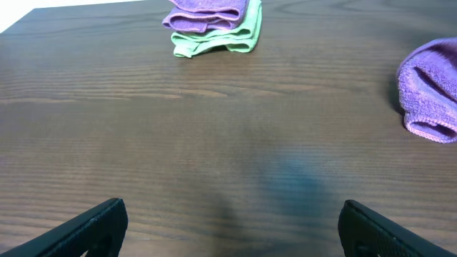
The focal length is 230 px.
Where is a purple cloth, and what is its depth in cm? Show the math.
Pixel: (427, 70)
Opposite edges: (427, 43), (427, 138)
Size in the image = 138 - 43 = 95 px
Real size ≈ 10.1 cm
Depth = focal length · real size / size in the image = 230 · 10.1 / 95 = 24.5 cm
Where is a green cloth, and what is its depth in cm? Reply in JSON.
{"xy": [238, 38], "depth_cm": 36.0}
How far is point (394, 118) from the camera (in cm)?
26.4
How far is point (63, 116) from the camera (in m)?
0.316
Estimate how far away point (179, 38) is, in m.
0.371
